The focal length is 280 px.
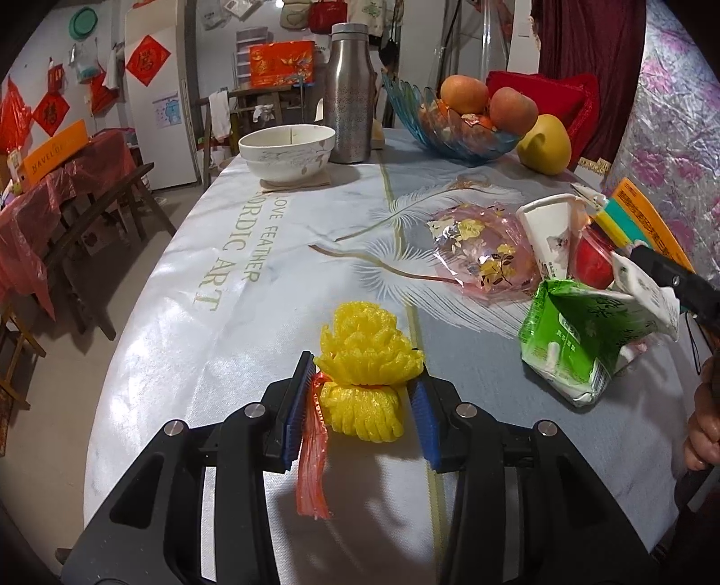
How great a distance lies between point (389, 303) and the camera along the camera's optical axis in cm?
18.2

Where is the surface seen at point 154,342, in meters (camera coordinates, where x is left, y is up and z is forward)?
(0.138, -0.037, 0.145)

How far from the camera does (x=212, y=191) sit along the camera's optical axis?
0.300 meters

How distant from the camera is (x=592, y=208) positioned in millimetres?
365

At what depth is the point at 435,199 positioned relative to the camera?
0.941 ft

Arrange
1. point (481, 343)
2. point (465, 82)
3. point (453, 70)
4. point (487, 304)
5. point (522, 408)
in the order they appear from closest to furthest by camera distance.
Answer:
point (522, 408), point (481, 343), point (487, 304), point (465, 82), point (453, 70)

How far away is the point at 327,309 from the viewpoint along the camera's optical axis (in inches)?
6.88

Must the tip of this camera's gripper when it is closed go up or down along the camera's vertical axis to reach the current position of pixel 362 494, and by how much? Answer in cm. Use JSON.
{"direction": "down", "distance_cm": 5.9}

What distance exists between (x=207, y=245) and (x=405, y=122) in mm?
372

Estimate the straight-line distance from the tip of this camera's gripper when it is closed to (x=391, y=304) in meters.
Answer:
0.059

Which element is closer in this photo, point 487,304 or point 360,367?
point 360,367

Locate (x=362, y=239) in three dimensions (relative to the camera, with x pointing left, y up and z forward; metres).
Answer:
(-0.001, 0.040, 0.230)

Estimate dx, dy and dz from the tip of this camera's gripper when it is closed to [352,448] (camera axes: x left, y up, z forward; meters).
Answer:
(0.004, -0.042, -0.015)

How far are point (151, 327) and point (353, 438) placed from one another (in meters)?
0.153

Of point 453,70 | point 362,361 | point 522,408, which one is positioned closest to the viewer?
point 362,361

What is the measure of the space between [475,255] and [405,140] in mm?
395

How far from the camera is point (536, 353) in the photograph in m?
0.134

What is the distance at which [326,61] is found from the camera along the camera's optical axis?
1.538 meters

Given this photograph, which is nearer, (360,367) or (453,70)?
(360,367)

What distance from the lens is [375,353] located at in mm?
91

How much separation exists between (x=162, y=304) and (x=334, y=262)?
0.138 meters

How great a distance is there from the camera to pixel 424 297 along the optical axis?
18.7 cm

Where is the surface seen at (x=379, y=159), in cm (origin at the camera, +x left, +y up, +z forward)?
(-2.7, 19.0, 38.3)

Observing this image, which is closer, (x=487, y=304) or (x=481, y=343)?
(x=481, y=343)

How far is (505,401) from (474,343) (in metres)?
0.043

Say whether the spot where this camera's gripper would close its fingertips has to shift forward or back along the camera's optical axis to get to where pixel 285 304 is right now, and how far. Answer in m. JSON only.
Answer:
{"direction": "forward", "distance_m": 0.046}

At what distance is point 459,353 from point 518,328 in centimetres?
5.4
